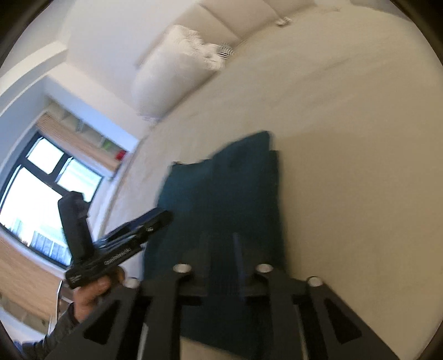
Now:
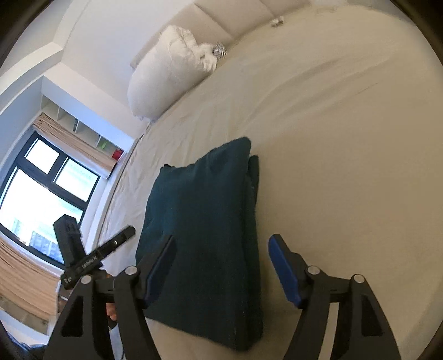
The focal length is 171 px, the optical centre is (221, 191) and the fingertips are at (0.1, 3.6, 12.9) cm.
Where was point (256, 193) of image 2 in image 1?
[276, 188]
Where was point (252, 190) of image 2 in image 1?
[275, 187]
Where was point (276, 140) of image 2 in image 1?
[294, 135]
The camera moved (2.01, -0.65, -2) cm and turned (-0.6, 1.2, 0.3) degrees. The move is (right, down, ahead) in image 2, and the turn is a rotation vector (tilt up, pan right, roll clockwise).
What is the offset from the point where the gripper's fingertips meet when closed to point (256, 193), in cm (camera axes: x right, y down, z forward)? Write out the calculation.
In image 1: (276, 188)
Lens distortion: too large to triangulate
Estimated depth ≈ 22.5 cm
Right of the camera = (x - centre x) × depth / focal length = (256 - 221) × 22.5 / 171 = 4.6 cm
Down from the camera = (y - centre y) × depth / focal length = (193 - 191) × 22.5 / 171 = 0.3 cm
From the fingertips = (right, down, depth) - fingertips = (4.6, 0.3, 22.5) - (0.1, 3.6, 12.9) = (4.5, -3.3, 9.6) cm
Between the fingers? no
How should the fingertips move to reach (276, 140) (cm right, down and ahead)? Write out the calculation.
In image 1: (294, 135)
Lens distortion: too large to triangulate
Estimated depth ≈ 25.7 cm
Right of the camera ≈ 8.9 cm
Down from the camera ≈ -8.2 cm
From the fingertips = (right, down, depth) - fingertips = (8.9, -8.2, 25.7) - (0.1, 3.6, 12.9) = (8.8, -11.8, 12.8) cm
Between the fingers? no
